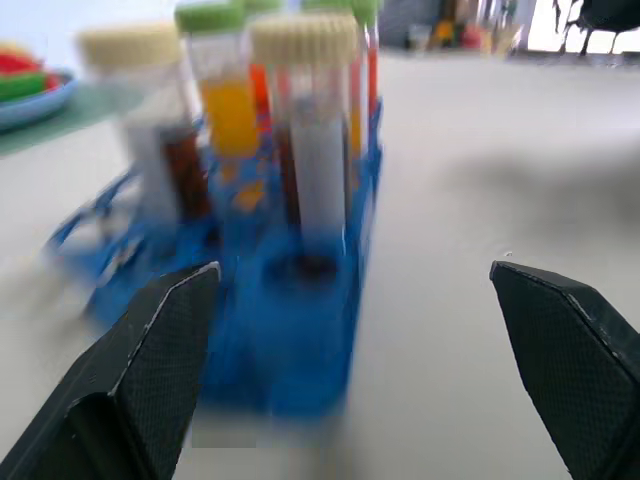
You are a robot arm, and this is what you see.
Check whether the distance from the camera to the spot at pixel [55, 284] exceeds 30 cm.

nope

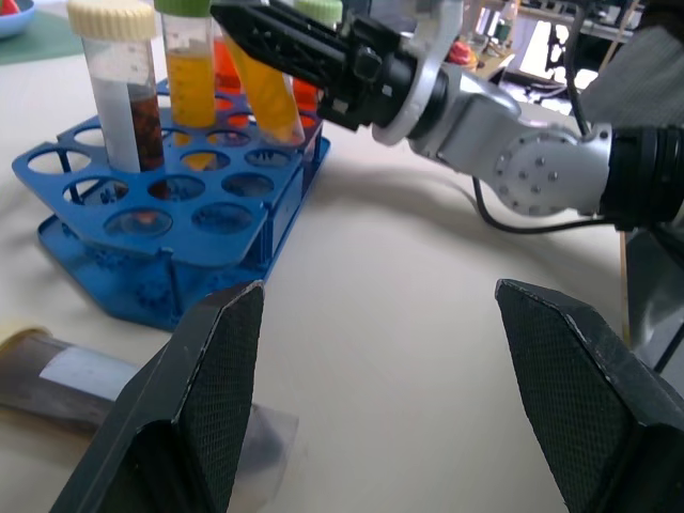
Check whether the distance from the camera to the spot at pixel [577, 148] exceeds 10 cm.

yep

